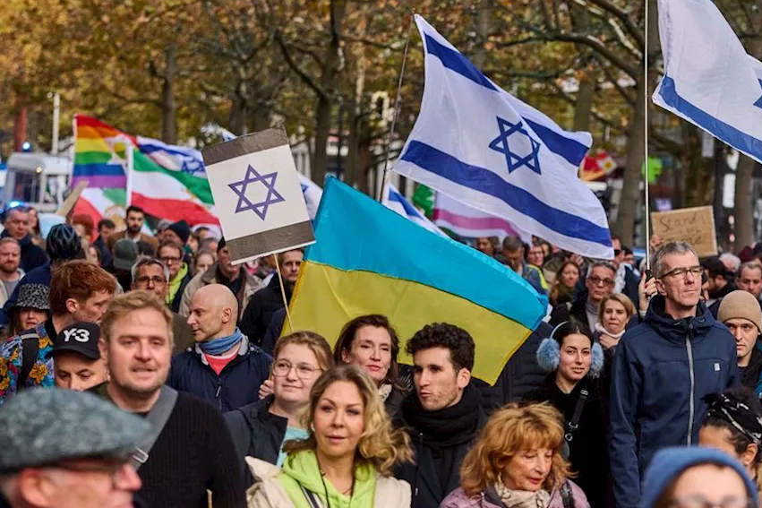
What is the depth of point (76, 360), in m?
13.250
